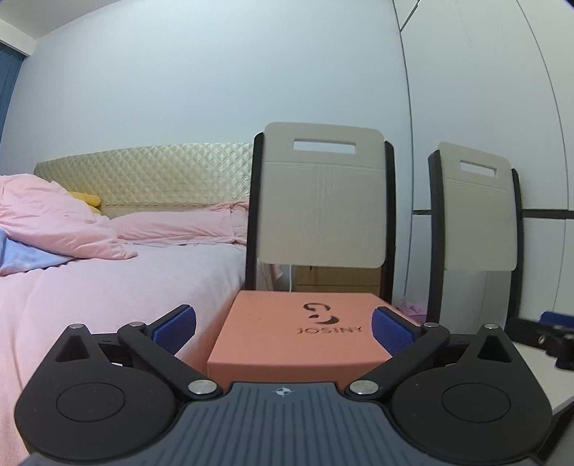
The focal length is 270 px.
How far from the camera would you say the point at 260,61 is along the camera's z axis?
4.775 feet

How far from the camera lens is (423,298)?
1.307 meters

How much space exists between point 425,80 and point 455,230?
3.644 feet

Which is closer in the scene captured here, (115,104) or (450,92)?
(450,92)

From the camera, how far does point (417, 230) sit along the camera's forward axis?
143.6 cm

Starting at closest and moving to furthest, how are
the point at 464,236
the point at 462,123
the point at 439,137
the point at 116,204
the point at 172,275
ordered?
1. the point at 172,275
2. the point at 464,236
3. the point at 462,123
4. the point at 439,137
5. the point at 116,204

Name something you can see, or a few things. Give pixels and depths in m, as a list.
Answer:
- orange box (296, 333): 0.355 m

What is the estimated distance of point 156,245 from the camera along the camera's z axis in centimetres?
88.7

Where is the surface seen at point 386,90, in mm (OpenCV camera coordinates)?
(617, -888, 1457)

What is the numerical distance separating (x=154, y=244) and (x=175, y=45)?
1.471 meters

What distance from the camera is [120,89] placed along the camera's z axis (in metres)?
1.440

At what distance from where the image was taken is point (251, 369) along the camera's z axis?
257 millimetres

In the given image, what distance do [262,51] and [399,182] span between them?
118.1cm

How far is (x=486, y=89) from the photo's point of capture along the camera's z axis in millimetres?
721

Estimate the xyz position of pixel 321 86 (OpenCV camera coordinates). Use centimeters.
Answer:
(20.7, -87.5, 146.0)

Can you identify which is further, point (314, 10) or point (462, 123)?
point (314, 10)

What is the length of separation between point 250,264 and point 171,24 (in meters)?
1.974

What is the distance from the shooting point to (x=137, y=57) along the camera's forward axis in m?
1.440
